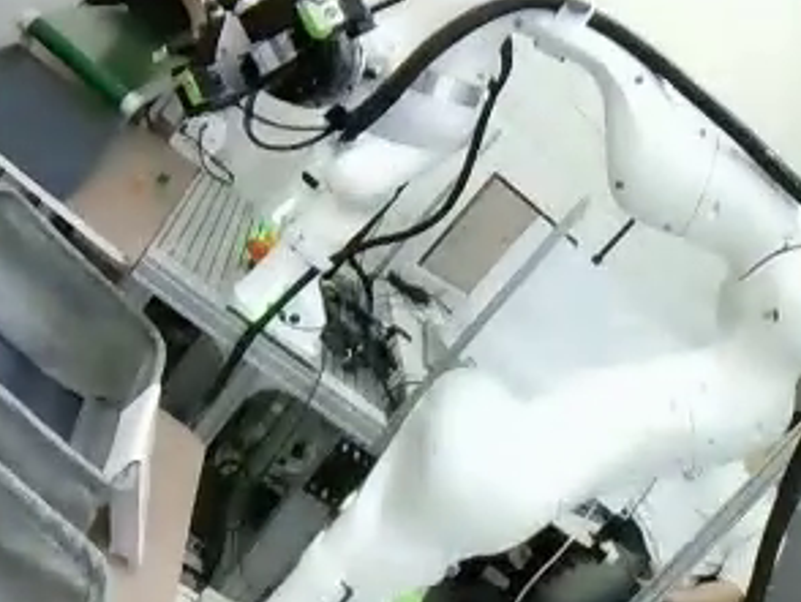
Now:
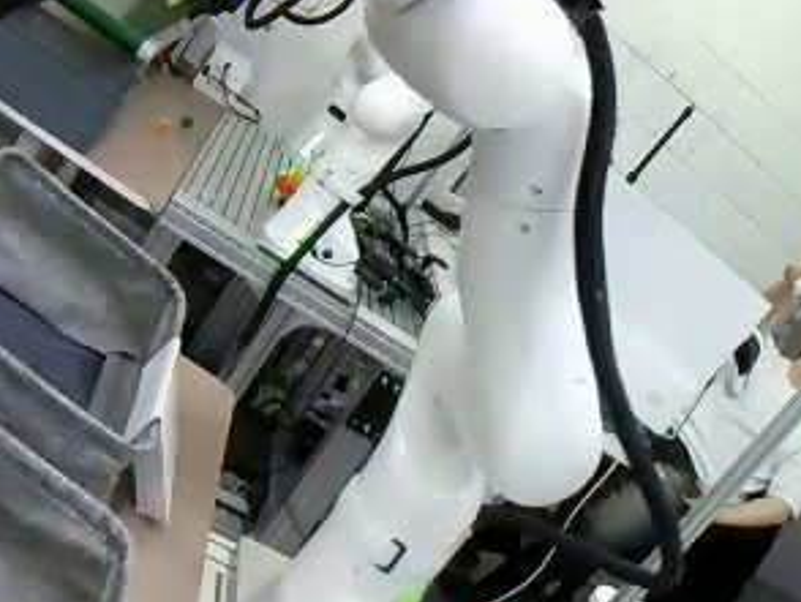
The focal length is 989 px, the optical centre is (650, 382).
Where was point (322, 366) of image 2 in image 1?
[281, 432]
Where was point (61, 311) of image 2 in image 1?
[42, 351]
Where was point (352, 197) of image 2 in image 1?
[323, 264]
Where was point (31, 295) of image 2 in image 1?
[14, 332]
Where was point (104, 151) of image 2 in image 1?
[82, 200]
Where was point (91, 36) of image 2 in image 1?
[76, 84]
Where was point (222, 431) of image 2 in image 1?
[193, 480]
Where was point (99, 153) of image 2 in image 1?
[77, 202]
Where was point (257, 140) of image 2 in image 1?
[229, 202]
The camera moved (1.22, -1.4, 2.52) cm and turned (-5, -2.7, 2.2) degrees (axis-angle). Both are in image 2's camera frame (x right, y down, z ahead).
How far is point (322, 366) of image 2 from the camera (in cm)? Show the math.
In image 1: (281, 432)
Lens distortion: too large to triangulate
Depth by eye: about 212.5 cm
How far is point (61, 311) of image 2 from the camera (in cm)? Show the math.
In image 1: (42, 351)
Lens distortion: too large to triangulate
Depth by eye: about 77.4 cm
